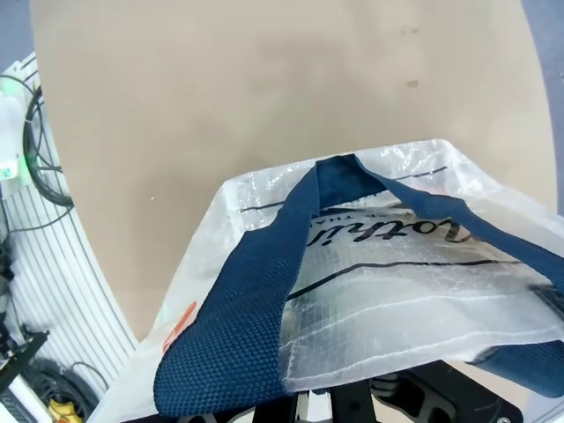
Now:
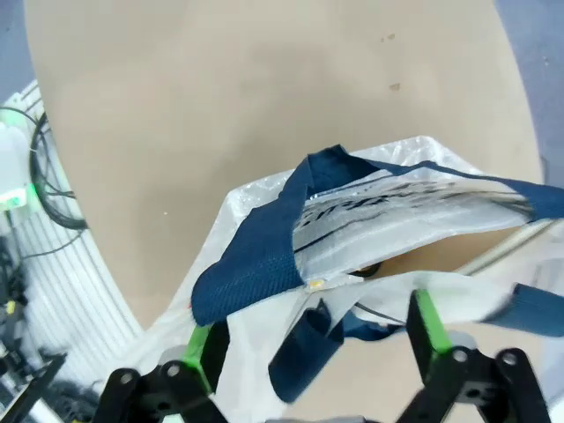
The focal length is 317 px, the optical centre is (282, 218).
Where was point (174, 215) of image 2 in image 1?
[163, 201]
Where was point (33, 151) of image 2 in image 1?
[27, 122]
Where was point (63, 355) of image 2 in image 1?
[46, 333]
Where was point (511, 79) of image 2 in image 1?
[534, 90]
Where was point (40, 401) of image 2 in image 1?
[19, 377]
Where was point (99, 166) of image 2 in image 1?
[88, 142]
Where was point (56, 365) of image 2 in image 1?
[38, 342]
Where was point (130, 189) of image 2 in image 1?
[119, 170]
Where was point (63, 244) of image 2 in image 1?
[51, 220]
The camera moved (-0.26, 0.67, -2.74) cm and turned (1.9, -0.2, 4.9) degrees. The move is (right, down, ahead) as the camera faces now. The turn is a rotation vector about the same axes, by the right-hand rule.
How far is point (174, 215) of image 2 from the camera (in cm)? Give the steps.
Same point in image 1: (163, 201)
Lens distortion: too large to triangulate
Depth by eye ≈ 35.7 cm
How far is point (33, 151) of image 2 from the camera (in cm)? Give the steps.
Same point in image 1: (27, 122)
Lens distortion: too large to triangulate
Depth by eye ≈ 45.8 cm
